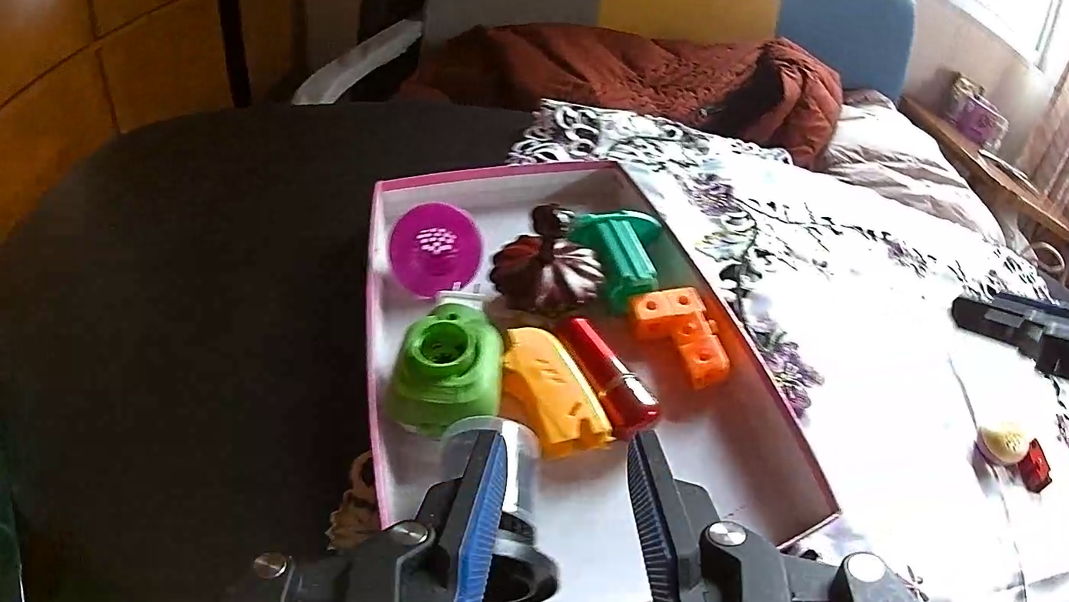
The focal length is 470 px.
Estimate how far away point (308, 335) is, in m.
0.254
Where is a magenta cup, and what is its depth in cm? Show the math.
Location: (435, 250)
Edges: (389, 262), (480, 234)
Apparent size = sqrt((480 - 389)^2 + (262 - 234)^2) = 95 px
True size: about 5.6 cm
Depth = focal length * true size / apparent size = 470 * 5.6 / 95 = 27.7 cm
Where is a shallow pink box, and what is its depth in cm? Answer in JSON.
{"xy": [731, 473], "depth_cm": 21.8}
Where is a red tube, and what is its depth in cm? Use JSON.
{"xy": [612, 373], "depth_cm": 22.8}
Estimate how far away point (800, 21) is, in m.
0.786
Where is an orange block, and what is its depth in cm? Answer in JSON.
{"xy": [685, 331], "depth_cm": 25.9}
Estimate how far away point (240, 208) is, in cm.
33.7
